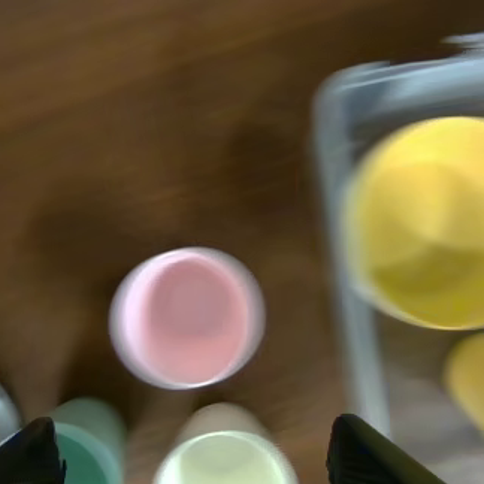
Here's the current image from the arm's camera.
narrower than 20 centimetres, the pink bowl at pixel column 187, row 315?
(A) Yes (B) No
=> (A) Yes
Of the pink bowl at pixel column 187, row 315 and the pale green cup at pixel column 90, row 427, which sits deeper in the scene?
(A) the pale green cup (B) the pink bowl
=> (B) the pink bowl
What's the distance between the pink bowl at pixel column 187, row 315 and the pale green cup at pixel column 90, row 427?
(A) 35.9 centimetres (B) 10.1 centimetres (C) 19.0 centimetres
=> (B) 10.1 centimetres
